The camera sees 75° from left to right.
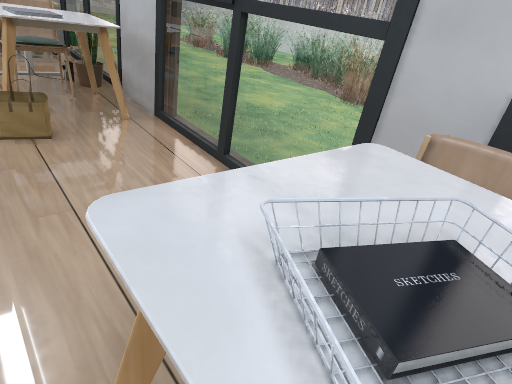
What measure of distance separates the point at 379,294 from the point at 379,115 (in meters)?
1.246

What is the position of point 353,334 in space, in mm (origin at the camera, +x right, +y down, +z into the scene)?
(103, 151, 351)

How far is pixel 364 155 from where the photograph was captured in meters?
0.867

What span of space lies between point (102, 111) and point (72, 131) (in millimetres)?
562

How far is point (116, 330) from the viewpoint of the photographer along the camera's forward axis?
113.3 centimetres

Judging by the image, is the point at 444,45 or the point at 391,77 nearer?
the point at 444,45

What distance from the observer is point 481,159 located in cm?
97.4

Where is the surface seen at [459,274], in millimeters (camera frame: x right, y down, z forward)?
(260, 106, 425)

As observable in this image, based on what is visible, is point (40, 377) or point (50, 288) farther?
point (50, 288)

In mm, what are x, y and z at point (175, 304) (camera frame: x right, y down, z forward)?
(-85, 119, 352)

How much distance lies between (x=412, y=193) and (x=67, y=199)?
5.528ft

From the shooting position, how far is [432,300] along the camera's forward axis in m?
0.374

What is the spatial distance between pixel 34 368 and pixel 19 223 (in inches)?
31.01

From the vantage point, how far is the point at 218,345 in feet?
1.045

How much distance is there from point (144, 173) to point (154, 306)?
6.225ft

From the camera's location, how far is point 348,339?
0.344 metres

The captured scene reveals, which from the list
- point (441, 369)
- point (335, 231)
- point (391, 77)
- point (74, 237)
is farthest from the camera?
point (74, 237)

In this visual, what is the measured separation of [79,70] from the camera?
3.497 m

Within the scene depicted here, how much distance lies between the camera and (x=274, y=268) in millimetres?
427

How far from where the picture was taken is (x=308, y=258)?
456mm

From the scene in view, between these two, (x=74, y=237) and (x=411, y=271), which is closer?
(x=411, y=271)

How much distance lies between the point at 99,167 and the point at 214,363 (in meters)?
2.058

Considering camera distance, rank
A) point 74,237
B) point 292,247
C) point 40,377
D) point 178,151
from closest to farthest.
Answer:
point 292,247, point 40,377, point 74,237, point 178,151
